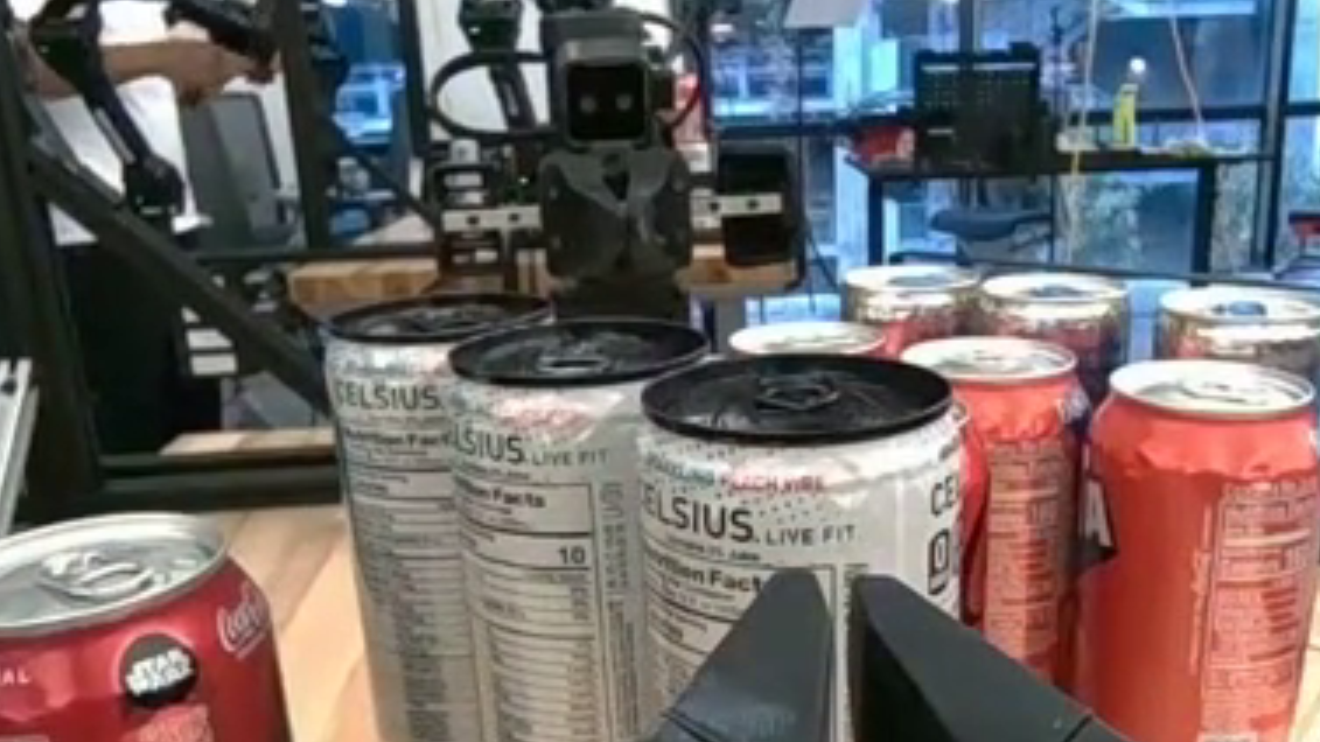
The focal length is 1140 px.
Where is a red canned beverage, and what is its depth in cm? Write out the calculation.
Location: (1010, 376)
Edges: (985, 337), (1061, 668)
Size in the image = √((1061 - 985)² + (668 - 337)²) = 340 px
Physical size ≈ 10.7 cm
Distance = focal length × physical size / size in the image = 1140 × 10.7 / 340 = 35.9 cm
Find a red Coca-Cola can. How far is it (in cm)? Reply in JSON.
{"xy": [92, 670], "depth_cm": 20.2}
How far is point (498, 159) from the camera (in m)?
0.57
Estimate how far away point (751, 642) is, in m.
0.09
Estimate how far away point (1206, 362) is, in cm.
33.4
